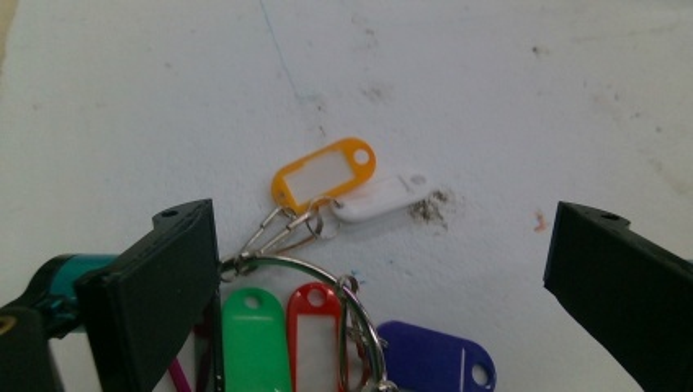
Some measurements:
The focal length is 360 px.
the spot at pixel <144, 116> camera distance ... 17.1 cm
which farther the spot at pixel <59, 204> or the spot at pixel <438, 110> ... the spot at pixel <438, 110>
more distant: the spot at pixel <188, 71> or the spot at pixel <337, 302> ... the spot at pixel <188, 71>
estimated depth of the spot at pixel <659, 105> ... 22.6 cm
